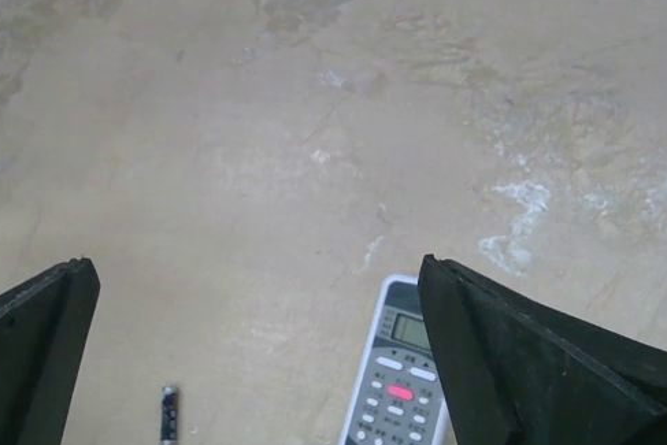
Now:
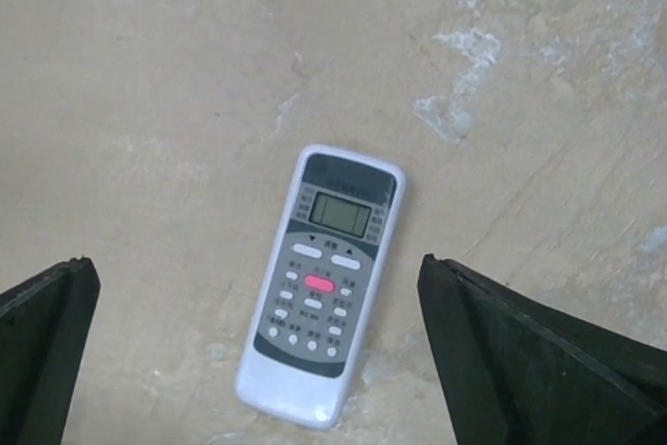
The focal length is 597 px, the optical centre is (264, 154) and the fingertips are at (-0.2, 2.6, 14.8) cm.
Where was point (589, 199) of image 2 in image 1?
[645, 325]
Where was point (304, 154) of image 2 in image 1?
[386, 282]
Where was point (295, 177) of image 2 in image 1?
[379, 301]
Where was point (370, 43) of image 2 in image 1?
[440, 195]
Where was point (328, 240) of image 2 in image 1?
[407, 354]
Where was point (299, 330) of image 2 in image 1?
[384, 435]
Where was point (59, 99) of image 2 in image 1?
[196, 241]
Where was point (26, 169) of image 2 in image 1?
[166, 297]
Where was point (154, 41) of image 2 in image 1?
[270, 197]
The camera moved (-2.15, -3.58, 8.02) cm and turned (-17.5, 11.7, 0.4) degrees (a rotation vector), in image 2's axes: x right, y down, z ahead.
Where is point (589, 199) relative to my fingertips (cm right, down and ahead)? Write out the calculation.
In image 1: (645, 325)
Lens distortion: small
Without the rotation = (645, 325) rotated by (17.5, -11.7, -0.4) degrees = (482, 129)
Parallax in x = 482 - 589 = -107 px
Pixels from centre = 482 - 264 = 218 px
Depth = (focal length * move right - pixels from centre * move ahead) / parallax = (597 * (-2.15) - 218 * 8.02) / (-107) = (-1283.55 - 1748.36) / (-107) = -3031.91 / (-107) = 28.3 cm
Right of the camera ≈ 15.6 cm
Down from the camera ≈ 2.1 cm
From the fingertips = (right, down, depth) - fingertips = (15.6, 2.1, 28.3) - (-0.2, 2.6, 14.8) = (15.8, -0.5, 13.5) cm
Between the fingers? no
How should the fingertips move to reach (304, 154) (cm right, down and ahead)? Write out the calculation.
In image 1: (386, 282)
Lens distortion: small
Without the rotation = (386, 282) rotated by (17.5, -11.7, -0.4) degrees = (261, 96)
Parallax in y = 96 - 154 = -58 px
Pixels from centre = 96 - 154 = -58 px
Depth = (focal length * move down - pixels from centre * move ahead) / parallax = (597 * (-3.58) - (-58) * 8.02) / (-58) = (-2137.26 - (-465.16)) / (-58) = -1672.1 / (-58) = 28.8 cm
Right of the camera = (x - centre x) * depth / focal length = (304 - 264) * 28.8 / 597 = 1.9 cm
Down from the camera = (y - centre y) * depth / focal length = (154 - 154) * 28.8 / 597 = 0.0 cm
From the fingertips = (right, down, depth) - fingertips = (1.9, 0.0, 28.8) - (-0.2, 2.6, 14.8) = (2.1, -2.6, 14.0) cm
Between the fingers? no
